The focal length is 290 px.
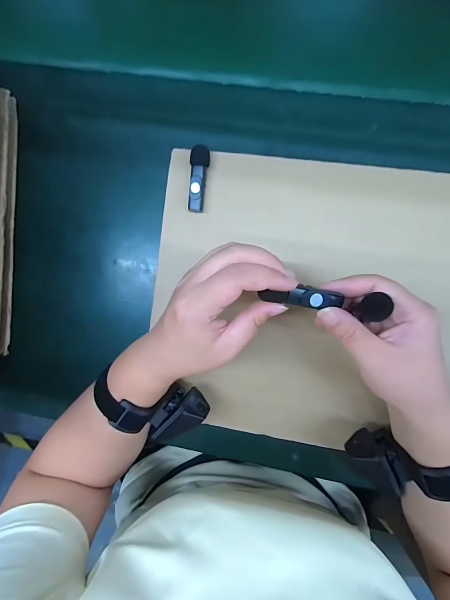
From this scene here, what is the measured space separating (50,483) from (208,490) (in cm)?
15.7

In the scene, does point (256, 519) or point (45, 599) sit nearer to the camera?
point (45, 599)

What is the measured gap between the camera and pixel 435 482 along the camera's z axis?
0.23m

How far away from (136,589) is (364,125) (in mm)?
428

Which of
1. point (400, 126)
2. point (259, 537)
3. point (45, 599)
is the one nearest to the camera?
point (45, 599)

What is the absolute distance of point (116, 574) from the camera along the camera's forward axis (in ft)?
0.59

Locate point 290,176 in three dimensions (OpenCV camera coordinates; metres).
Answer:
(0.070, -0.131, 0.311)

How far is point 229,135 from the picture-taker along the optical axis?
31.0 centimetres

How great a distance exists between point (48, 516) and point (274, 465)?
242 mm

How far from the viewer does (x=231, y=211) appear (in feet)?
1.04

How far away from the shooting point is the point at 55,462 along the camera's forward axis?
28.1 centimetres

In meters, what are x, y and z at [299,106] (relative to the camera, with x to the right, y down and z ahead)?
(0.078, -0.202, 0.308)

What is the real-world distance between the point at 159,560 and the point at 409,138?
0.43 m

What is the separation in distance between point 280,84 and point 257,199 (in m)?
0.13

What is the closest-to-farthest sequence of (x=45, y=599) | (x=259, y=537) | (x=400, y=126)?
(x=45, y=599), (x=259, y=537), (x=400, y=126)

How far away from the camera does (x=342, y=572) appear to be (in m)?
0.21

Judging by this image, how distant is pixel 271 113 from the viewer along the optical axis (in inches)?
12.30

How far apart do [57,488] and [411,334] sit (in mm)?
345

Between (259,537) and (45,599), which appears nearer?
(45,599)

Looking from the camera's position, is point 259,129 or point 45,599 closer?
point 45,599

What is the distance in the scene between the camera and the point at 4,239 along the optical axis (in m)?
0.33

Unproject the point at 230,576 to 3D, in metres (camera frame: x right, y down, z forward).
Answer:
(0.004, 0.192, 0.194)

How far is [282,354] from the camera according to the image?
0.33 m
